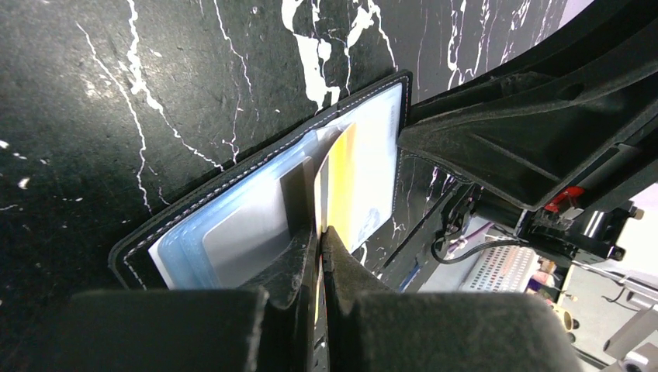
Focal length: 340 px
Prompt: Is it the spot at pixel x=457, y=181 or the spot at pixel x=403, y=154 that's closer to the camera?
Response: The spot at pixel x=403, y=154.

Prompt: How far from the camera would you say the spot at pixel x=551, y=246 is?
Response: 36.0 cm.

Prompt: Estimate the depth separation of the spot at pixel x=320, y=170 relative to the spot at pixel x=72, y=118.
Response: 7.1 cm.

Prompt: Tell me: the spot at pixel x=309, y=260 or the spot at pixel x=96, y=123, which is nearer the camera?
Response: The spot at pixel x=96, y=123.

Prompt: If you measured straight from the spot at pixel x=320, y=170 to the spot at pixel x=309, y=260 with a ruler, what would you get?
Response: 4.9 cm.

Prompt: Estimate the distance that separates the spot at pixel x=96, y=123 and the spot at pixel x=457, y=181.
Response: 34.9 cm.

